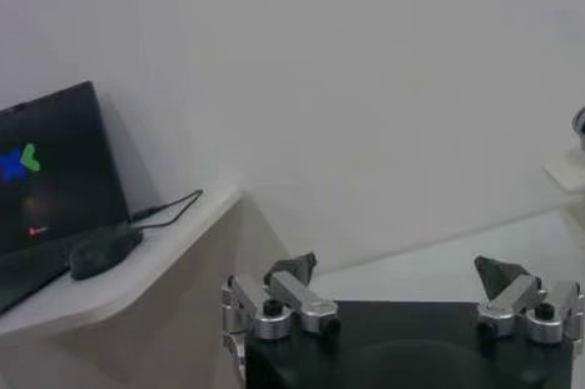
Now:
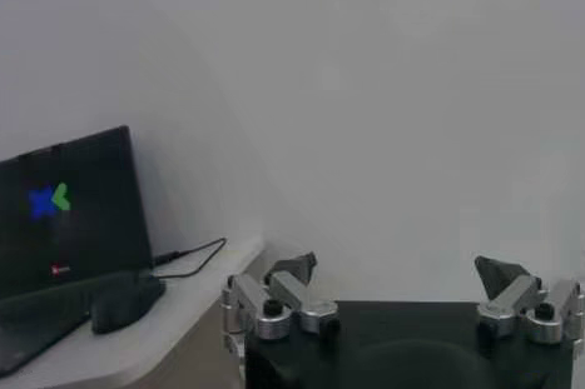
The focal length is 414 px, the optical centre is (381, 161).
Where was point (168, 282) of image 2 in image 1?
[145, 231]
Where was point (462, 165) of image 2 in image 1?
[432, 104]
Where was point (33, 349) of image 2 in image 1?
[14, 298]
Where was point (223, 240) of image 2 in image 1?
[199, 192]
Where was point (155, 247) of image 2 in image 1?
[132, 203]
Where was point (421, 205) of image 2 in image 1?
[393, 146]
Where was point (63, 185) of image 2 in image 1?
[30, 146]
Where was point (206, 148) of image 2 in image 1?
[174, 100]
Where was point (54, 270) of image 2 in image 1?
[31, 232]
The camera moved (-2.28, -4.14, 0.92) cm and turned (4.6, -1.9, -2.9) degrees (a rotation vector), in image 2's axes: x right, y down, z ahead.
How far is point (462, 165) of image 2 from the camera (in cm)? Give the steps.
Same point in image 1: (432, 104)
Lens distortion: small
With the camera's turn undone = (432, 104) rotated by (-4.6, 1.9, 2.9) degrees = (448, 140)
Parallax in y = 140 - 165 = -25 px
Pixels from centre = 140 - 161 = -21 px
Depth = (focal length × move down - pixels from centre × move ahead) / parallax = (414 × (-4.14) - (-21) × 0.92) / (-25) = (-1713.96 - (-19.32)) / (-25) = -1694.64 / (-25) = 67.8 cm
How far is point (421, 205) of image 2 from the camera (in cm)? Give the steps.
Same point in image 1: (393, 146)
Lens distortion: small
With the camera's turn undone = (393, 146) rotated by (-4.6, 1.9, 2.9) degrees = (407, 180)
Parallax in y = 180 - 205 = -25 px
Pixels from centre = 180 - 161 = 19 px
Depth = (focal length × move down - pixels from centre × move ahead) / parallax = (414 × (-4.14) - 19 × 0.92) / (-25) = (-1713.96 - 17.48) / (-25) = -1731.44 / (-25) = 69.3 cm
